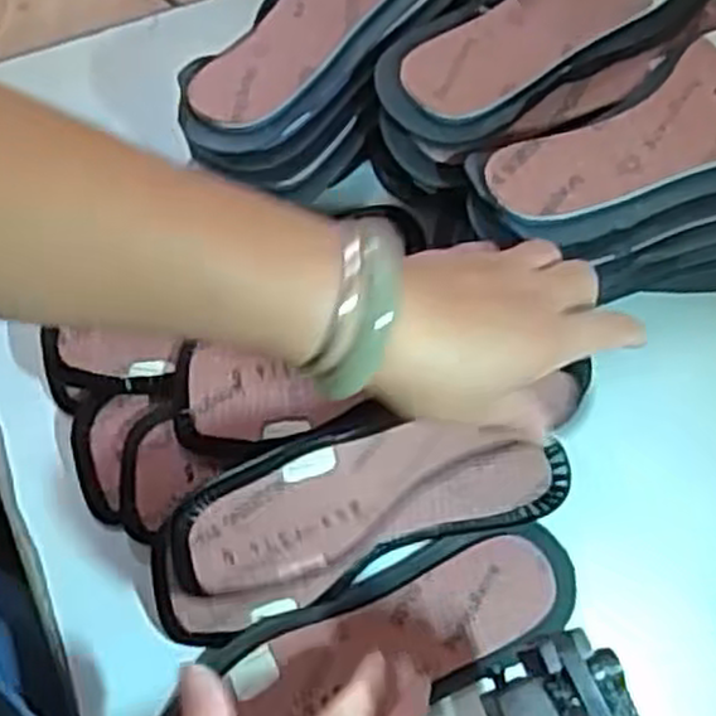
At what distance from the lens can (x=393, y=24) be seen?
0.54m

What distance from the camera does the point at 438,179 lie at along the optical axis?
1.739 feet

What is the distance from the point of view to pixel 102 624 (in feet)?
1.66

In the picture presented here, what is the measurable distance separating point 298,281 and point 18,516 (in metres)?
0.27

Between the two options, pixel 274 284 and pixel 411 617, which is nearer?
pixel 274 284

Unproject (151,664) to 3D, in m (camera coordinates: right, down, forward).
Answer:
(-0.106, 0.159, 0.501)

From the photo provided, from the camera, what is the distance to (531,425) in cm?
42.8

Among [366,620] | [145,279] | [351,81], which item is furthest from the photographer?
[351,81]

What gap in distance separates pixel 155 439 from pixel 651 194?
296 mm

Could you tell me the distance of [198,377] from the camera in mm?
500

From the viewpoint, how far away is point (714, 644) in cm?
50.6

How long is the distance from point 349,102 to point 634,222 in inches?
6.99

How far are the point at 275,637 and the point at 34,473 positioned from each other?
0.535 feet

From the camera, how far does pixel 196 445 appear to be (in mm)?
497

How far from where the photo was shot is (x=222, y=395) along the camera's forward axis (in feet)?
1.63

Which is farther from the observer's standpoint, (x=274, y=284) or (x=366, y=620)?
(x=366, y=620)

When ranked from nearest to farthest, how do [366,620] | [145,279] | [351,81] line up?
[145,279], [366,620], [351,81]

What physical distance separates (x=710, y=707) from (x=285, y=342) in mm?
323

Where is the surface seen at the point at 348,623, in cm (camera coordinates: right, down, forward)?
(-0.4, 13.7, 48.9)

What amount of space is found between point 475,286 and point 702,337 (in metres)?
0.22

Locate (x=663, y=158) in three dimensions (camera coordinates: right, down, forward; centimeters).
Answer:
(16.6, -10.9, 50.0)

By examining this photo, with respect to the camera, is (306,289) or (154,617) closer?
(306,289)

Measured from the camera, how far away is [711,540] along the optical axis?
0.52m
